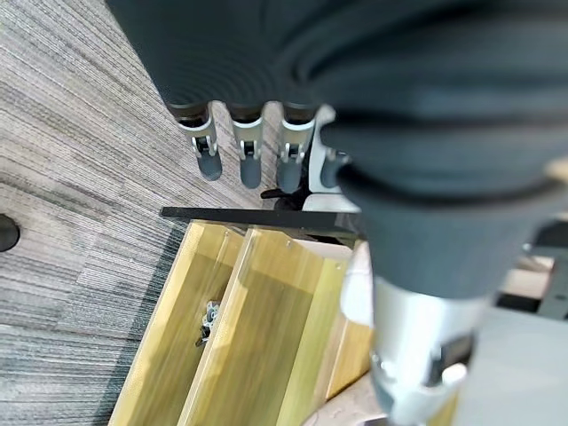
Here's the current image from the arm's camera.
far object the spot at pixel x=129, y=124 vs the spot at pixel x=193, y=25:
spot at pixel x=129, y=124
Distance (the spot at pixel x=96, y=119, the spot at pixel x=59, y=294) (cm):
32
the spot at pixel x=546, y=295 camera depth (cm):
26
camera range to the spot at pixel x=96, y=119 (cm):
50
